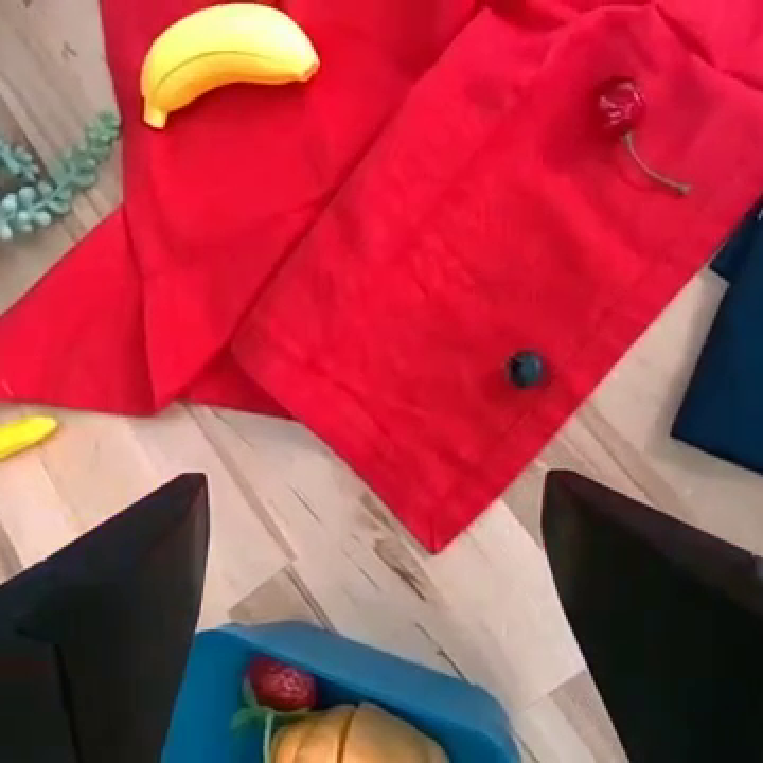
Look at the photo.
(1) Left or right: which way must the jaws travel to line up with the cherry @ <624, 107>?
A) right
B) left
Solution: A
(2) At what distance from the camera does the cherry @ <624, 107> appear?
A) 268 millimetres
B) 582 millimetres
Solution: A
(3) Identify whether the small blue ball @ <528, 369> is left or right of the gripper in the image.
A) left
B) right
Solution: B
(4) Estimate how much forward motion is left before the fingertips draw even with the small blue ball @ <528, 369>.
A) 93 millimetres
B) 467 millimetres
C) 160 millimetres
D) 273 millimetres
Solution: C
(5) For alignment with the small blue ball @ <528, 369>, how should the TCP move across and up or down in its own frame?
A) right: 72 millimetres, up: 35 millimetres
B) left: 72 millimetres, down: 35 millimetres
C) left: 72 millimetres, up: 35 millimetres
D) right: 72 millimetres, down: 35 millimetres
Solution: D
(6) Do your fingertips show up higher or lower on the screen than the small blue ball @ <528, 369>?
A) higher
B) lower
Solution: B
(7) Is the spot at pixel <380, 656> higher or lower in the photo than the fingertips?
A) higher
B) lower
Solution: B
